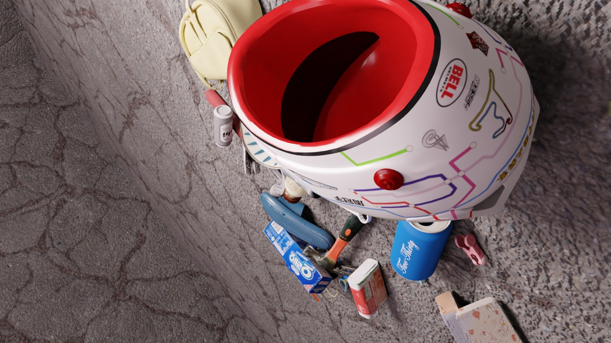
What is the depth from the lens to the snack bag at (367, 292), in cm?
95.6
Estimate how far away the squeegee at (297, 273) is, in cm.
120.8
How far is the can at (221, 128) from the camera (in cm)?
103.8
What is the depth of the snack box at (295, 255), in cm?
111.6
